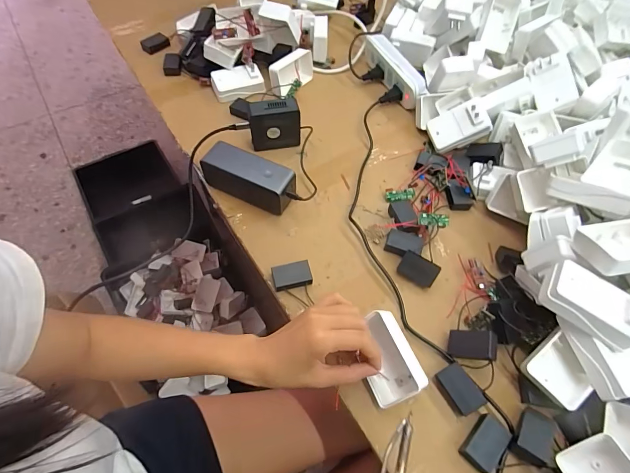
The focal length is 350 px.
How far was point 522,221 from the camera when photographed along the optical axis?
1.594 feet

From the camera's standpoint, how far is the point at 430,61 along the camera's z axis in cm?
66.4

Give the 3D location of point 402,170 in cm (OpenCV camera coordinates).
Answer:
(13.8, -10.4, 54.5)

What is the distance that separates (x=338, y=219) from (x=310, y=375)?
225 mm

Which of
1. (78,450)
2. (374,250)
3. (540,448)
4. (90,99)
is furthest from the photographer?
(90,99)

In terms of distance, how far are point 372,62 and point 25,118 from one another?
66.08 inches

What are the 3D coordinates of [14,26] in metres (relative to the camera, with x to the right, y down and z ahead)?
(-1.578, -1.100, 1.815)

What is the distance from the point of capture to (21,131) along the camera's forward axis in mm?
1505

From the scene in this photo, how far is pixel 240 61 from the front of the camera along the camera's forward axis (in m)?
0.610

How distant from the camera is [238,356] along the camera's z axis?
353 mm

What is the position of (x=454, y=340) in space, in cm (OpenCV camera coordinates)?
(16.0, 11.9, 39.7)

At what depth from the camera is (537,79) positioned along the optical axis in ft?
1.756

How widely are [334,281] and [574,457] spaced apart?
29.7 centimetres

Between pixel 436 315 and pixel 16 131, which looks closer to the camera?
pixel 436 315

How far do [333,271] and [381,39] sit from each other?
46.0 cm

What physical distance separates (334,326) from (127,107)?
1705 millimetres

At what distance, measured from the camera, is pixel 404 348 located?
0.362 m

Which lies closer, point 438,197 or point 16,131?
point 438,197

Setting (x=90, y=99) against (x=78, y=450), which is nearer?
(x=78, y=450)

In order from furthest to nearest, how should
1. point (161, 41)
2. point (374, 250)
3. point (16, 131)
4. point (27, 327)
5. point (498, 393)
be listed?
point (16, 131), point (161, 41), point (374, 250), point (498, 393), point (27, 327)

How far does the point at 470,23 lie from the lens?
598mm

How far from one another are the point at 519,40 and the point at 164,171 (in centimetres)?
113.8

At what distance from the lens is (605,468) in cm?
32.2
